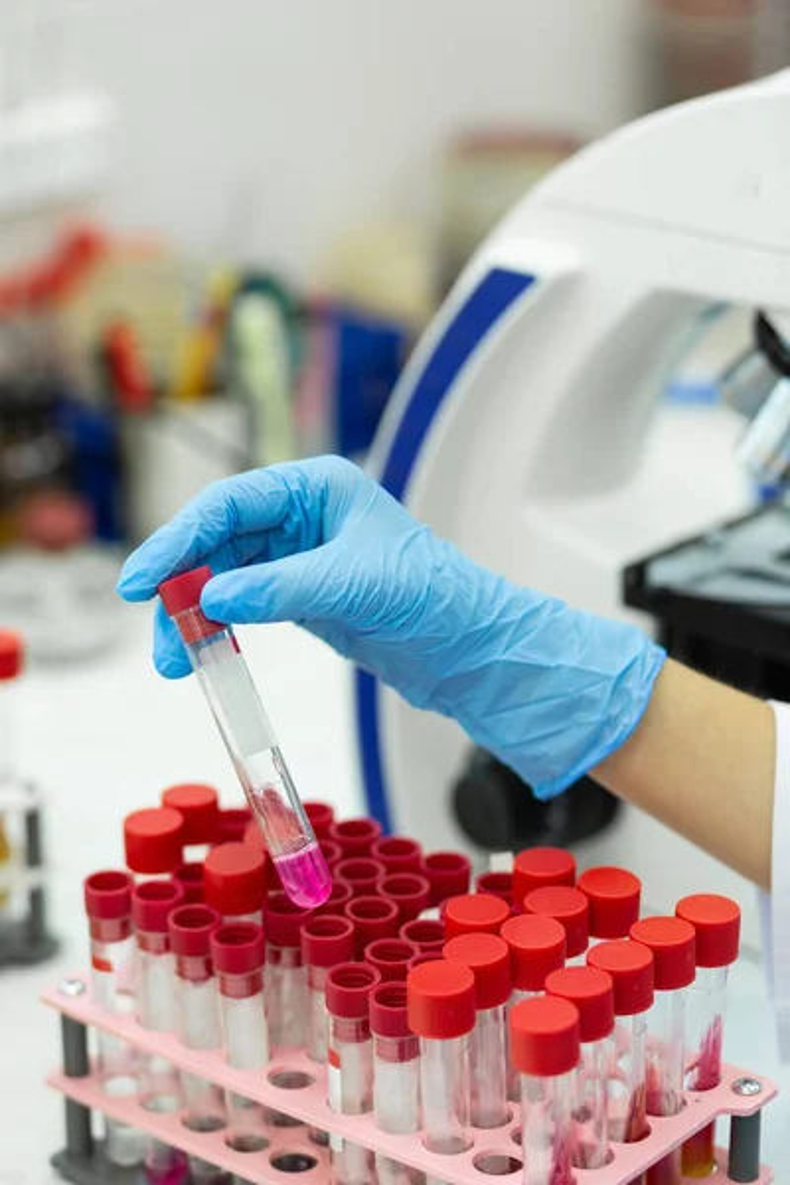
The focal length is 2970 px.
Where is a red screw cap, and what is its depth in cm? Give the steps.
Pixel: (544, 1037)
Opposite edges: (544, 1077), (546, 996)
Apparent span = sqrt((546 - 544)^2 + (1077 - 996)^2) = 81 px
Physical span: about 2.2 cm
Distance = focal length * physical span / apparent span = 2970 * 2.2 / 81 = 80.7 cm
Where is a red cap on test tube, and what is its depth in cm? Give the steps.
Pixel: (713, 927)
Opposite edges: (700, 893), (727, 966)
Apparent span = sqrt((727 - 700)^2 + (966 - 893)^2) = 78 px
Physical span: about 2.3 cm
Distance = focal length * physical span / apparent span = 2970 * 2.3 / 78 = 87.6 cm
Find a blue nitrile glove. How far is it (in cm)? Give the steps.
Pixel: (407, 615)
Opposite edges: (178, 516), (640, 717)
Apparent span = sqrt((640 - 178)^2 + (717 - 516)^2) = 504 px
Physical span: about 16.1 cm
Distance = focal length * physical span / apparent span = 2970 * 16.1 / 504 = 94.9 cm
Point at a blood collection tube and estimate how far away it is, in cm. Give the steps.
Pixel: (247, 741)
Opposite edges: (180, 575), (318, 903)
Apparent span = sqrt((318 - 180)^2 + (903 - 575)^2) = 356 px
Physical span: about 10.7 cm
Distance = focal length * physical span / apparent span = 2970 * 10.7 / 356 = 89.3 cm
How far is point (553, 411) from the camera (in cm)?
110.4
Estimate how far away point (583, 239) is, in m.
1.07
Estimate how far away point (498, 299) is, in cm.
109.2
